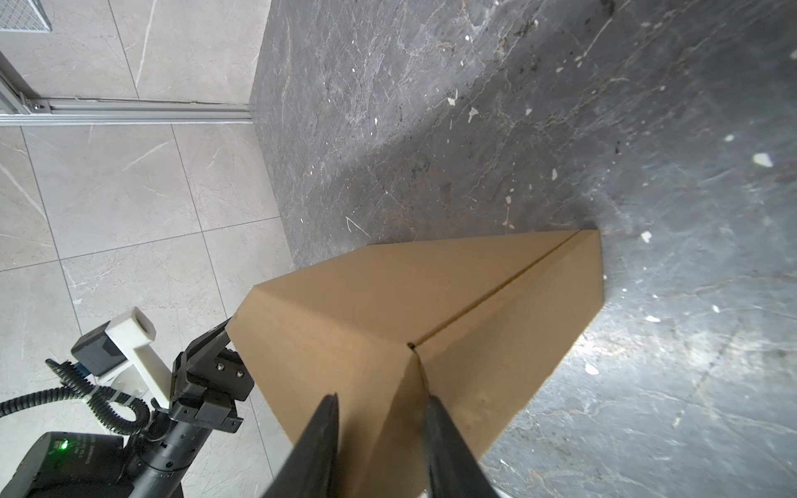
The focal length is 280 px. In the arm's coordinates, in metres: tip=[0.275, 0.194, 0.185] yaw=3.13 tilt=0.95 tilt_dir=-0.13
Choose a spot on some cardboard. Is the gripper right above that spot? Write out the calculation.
Cardboard: at (491, 305)
Spot straight below the gripper: (379, 409)
Gap right in the image ≈ 0.006 m
Gap up in the image ≈ 0.023 m
Image right, in the arm's axes = (cos(yaw), sin(yaw)) = (cos(3.13), sin(3.13)) = (-1.000, 0.012)
Image up, in the arm's axes = (-sin(yaw), cos(yaw)) = (-0.012, -1.000)
Move = gap right × image right + gap up × image up = 0.006 × (-1.000, 0.012) + 0.023 × (-0.012, -1.000) = (-0.006, -0.023) m
Target = tip + move = (0.275, 0.194) + (-0.006, -0.023) = (0.269, 0.171) m
Distance to move = √((-0.006)² + (-0.023)²) = 0.024 m
Lined up (within 0.02 m)? 0.024 ≥ 0.02, so no
